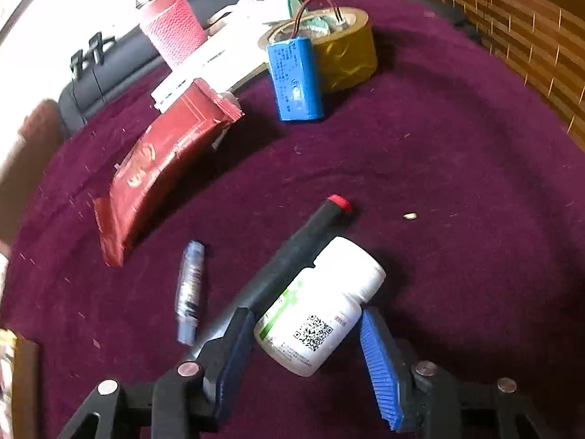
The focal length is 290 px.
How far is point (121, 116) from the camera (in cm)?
40.1
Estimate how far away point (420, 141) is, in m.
0.169
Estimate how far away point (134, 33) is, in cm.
90.3
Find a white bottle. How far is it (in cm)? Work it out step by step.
Pixel: (318, 308)
Edges: (275, 359), (366, 253)
Apparent size = √((366 - 275)² + (359 - 253)²) = 140 px
True size ≈ 5.8 cm
Depth = focal length · true size / apparent size = 290 · 5.8 / 140 = 12.0 cm
